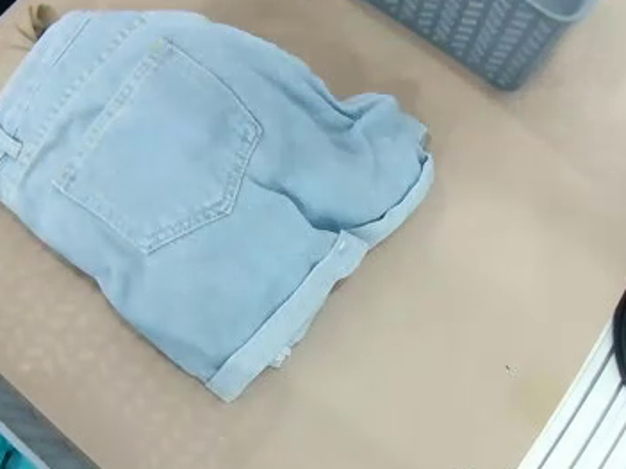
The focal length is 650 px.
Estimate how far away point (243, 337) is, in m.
0.44
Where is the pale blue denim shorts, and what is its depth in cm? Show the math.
Location: (175, 152)
Endpoints: (95, 277), (287, 54)
Span in the image = √((287 − 95)² + (277 − 54)²) = 294 px
True span ≈ 20.7 cm
Distance from the camera = focal length × true span / span in the image = 650 × 20.7 / 294 = 45.8 cm
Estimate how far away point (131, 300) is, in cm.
42.7
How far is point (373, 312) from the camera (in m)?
0.48
